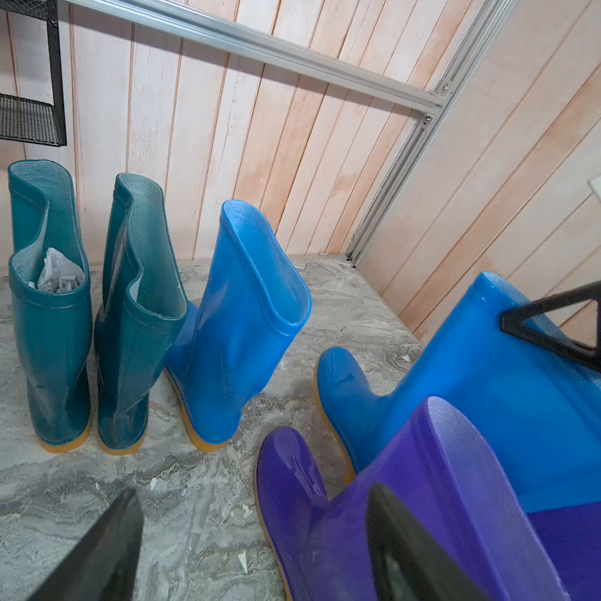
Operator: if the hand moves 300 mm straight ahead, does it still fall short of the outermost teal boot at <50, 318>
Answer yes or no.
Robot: no
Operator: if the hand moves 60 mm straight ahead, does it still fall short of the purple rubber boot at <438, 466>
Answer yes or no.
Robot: yes
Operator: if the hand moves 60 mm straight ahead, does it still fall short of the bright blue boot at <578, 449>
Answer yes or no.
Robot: yes
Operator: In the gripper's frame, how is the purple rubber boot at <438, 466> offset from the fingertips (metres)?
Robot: 0.117 m right, 0.094 m down and 0.086 m forward
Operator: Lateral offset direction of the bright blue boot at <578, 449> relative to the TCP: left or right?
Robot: right
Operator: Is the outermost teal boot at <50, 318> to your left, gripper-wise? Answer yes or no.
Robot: yes
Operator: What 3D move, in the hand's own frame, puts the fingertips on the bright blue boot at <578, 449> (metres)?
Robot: 0.243 m right, 0.114 m down and 0.117 m forward
